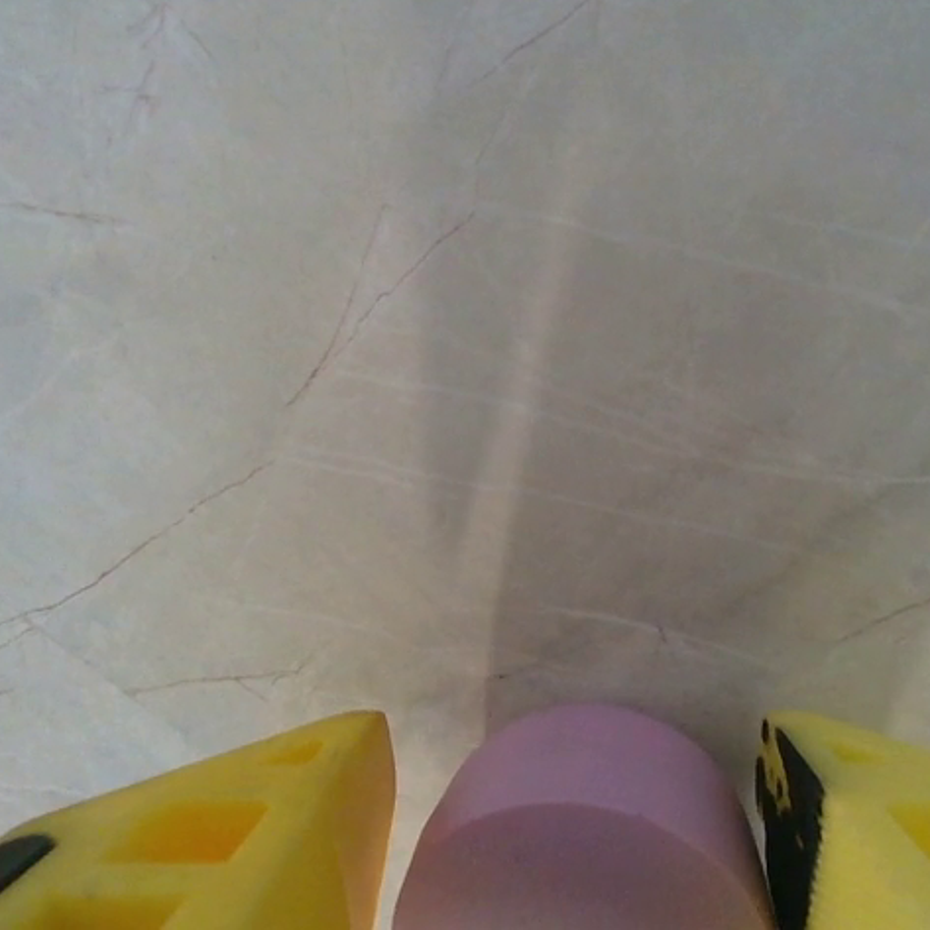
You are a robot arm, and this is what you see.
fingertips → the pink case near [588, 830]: 2 cm
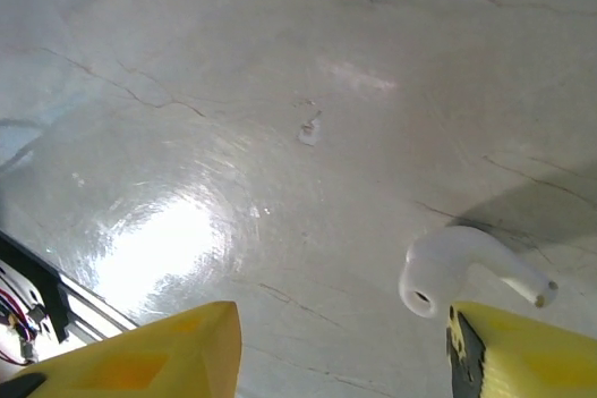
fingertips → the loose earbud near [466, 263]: 3 cm
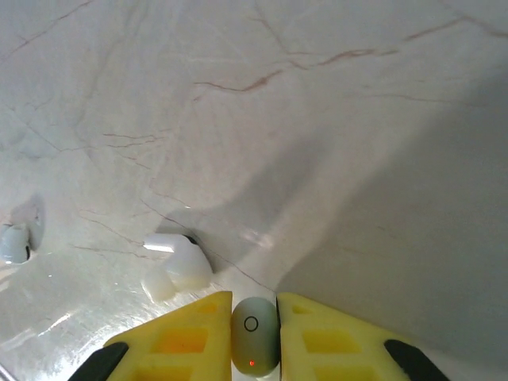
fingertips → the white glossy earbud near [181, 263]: 3 cm
